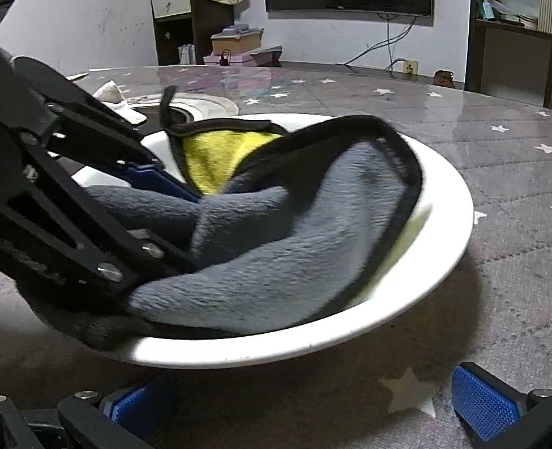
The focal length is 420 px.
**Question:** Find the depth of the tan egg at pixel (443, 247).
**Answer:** no tan egg in this image

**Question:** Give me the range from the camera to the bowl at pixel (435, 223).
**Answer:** 177 mm

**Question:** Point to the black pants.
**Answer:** no black pants in view

